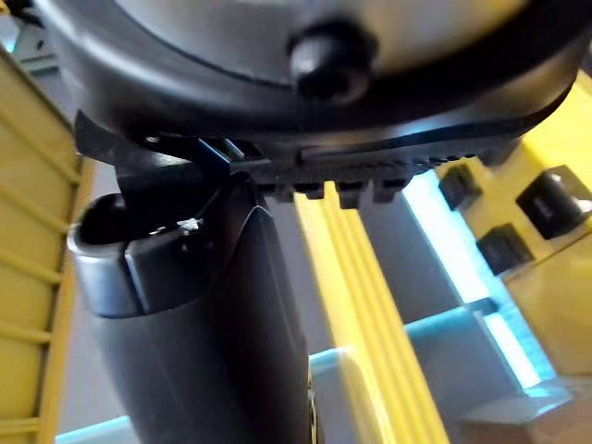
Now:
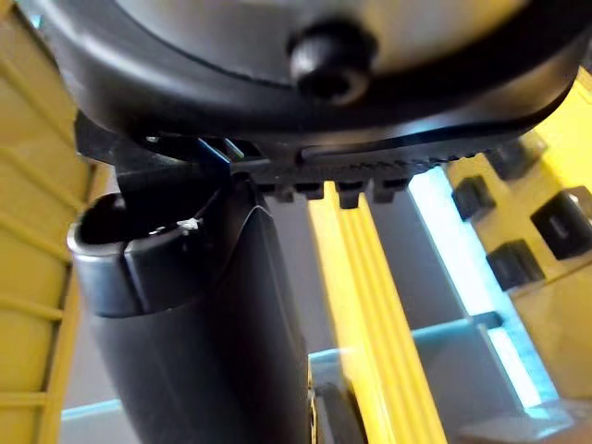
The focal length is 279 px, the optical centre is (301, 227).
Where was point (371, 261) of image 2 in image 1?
[360, 258]
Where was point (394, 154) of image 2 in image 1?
on the gripper
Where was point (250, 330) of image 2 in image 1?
on the gripper
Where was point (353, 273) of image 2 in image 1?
[344, 271]
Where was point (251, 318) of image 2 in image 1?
on the gripper
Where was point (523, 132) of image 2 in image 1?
on the gripper
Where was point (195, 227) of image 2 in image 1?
on the gripper
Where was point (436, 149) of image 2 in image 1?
on the gripper
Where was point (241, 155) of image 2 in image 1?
on the gripper
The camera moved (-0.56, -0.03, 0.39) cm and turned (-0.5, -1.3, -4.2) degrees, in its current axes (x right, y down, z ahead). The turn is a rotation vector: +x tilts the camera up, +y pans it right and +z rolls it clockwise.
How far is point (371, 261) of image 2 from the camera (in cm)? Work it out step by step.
Same point in image 1: (360, 258)
Lens distortion: small
Without the rotation = (360, 258) rotated by (0.5, 1.3, 4.2) degrees = (364, 260)
Parallax in x = 364 − 371 = -7 px, too small to triangulate
Depth by eye ≈ 28.5 cm
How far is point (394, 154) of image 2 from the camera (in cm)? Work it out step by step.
Same point in image 1: it moves with the camera, so can't triangulate
Depth by eye ≈ 6.8 cm
